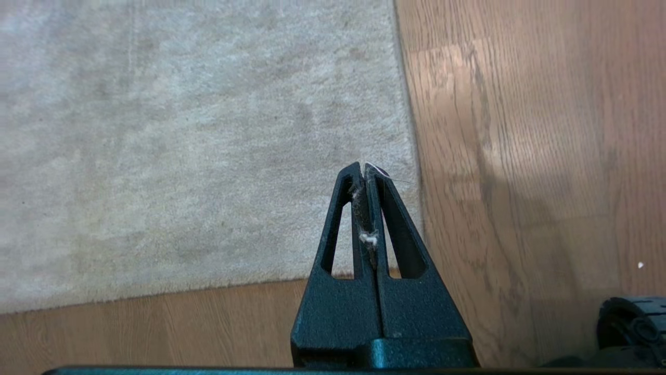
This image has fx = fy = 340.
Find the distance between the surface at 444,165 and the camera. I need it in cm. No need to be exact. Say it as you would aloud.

Fifty-five centimetres

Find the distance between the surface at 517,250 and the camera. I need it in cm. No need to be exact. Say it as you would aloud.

Fifty-four centimetres

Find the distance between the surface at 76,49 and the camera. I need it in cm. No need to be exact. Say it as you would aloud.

Sixty-three centimetres

